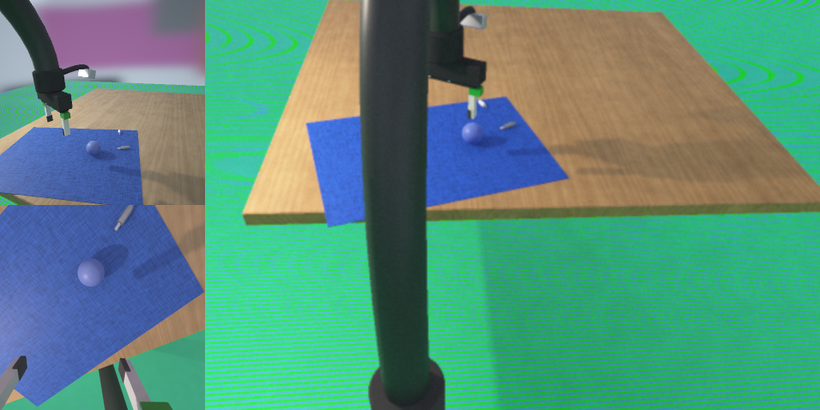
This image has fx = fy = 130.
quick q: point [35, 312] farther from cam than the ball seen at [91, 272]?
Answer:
Yes
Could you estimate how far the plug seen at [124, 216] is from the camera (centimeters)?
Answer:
About 19.7 centimetres
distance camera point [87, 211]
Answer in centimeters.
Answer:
About 19.6 centimetres
